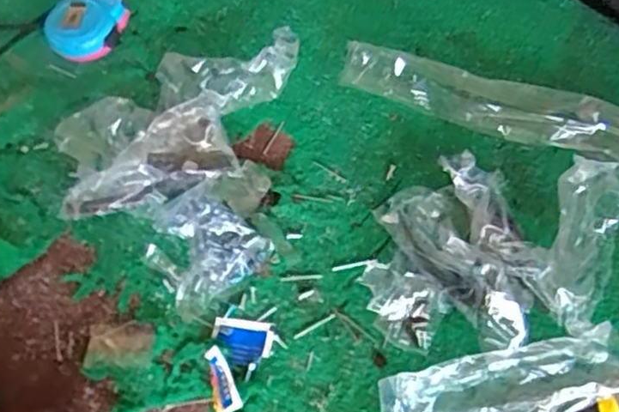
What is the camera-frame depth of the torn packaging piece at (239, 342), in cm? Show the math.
Edge pixels: (212, 339), (274, 339)
True size parallel to the image plane ≈ 4.9 cm
Apparent size = 274 - 212 = 62 px
Focal length ≈ 680 px
Depth = focal length * true size / apparent size = 680 * 4.9 / 62 = 53.7 cm
